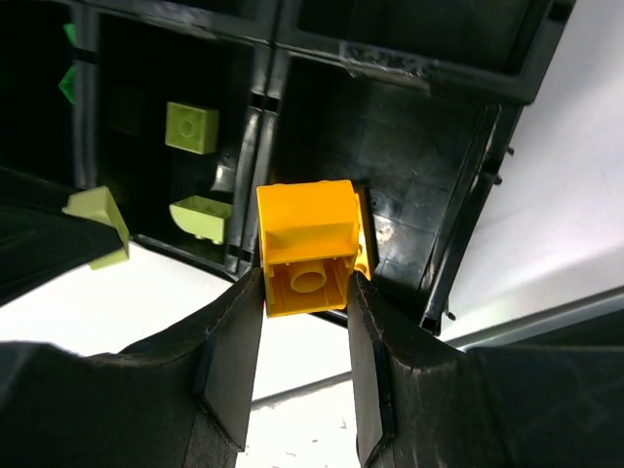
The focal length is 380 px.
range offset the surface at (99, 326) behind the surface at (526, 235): 16.4 centimeters.
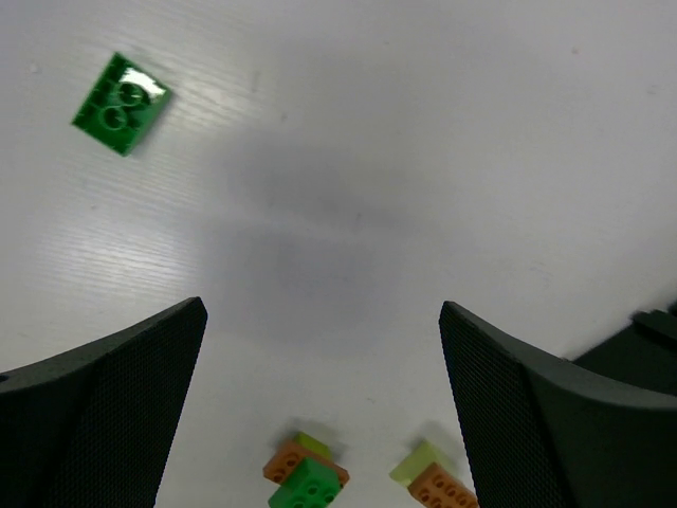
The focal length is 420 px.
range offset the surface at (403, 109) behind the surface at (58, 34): 5.7 centimeters.
